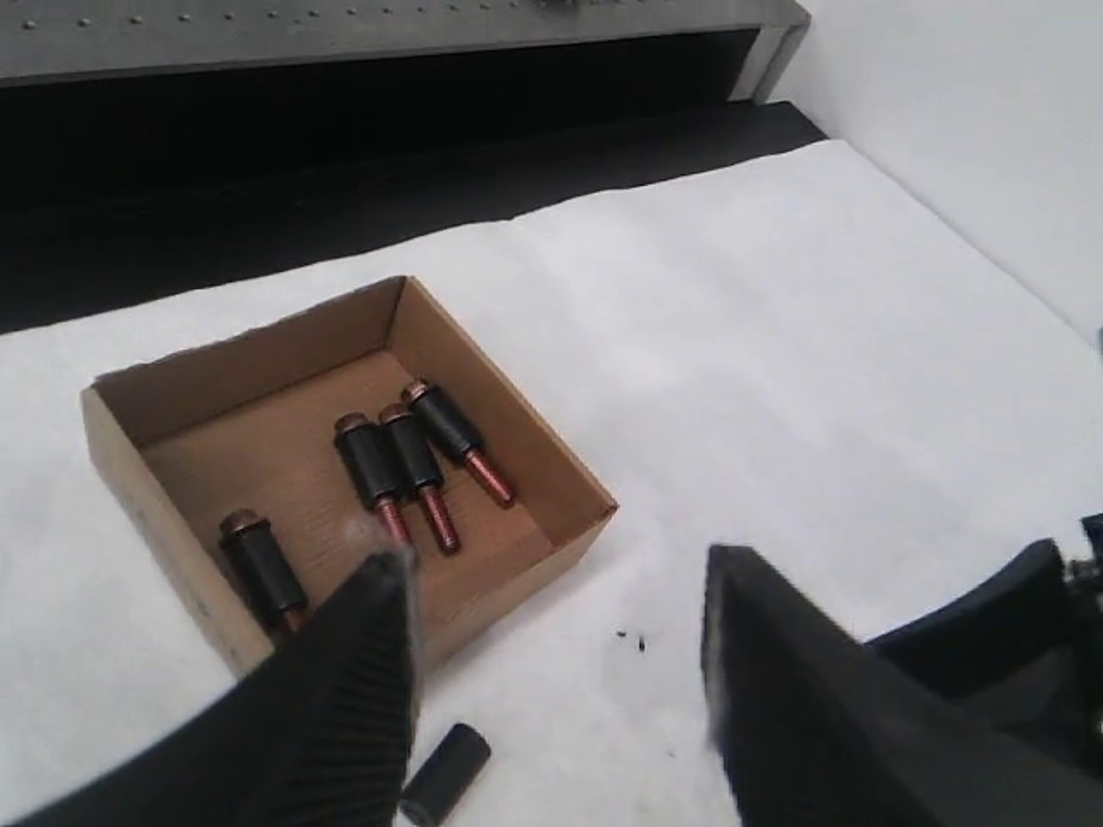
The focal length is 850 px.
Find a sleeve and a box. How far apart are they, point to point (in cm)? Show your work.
Sleeve: at (445, 777), depth ≈ 29.8 cm
Box: at (519, 433), depth ≈ 37.4 cm
Difference in the image plane ≈ 11.7 cm
Depth difference = 37.4 − 29.8 = 7.6 cm
Total distance = √(difference in the image plane² + depth difference²) = √(11.7² + 7.6²) = 14.0 cm
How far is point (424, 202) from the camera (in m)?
0.509
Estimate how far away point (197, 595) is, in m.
0.301
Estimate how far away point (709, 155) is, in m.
0.647
